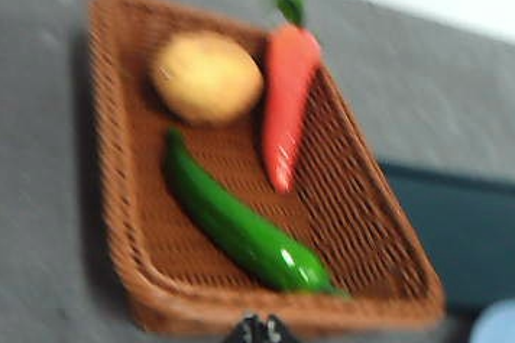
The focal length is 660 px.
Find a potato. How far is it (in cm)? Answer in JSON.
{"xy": [206, 77], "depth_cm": 44.1}
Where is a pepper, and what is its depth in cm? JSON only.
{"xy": [243, 229], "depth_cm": 38.1}
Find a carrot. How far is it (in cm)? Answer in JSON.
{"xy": [288, 103], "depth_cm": 48.0}
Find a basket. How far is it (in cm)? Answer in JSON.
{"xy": [151, 293], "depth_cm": 28.9}
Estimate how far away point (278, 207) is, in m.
0.45
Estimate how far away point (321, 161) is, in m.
0.47
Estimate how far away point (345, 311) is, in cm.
33.0
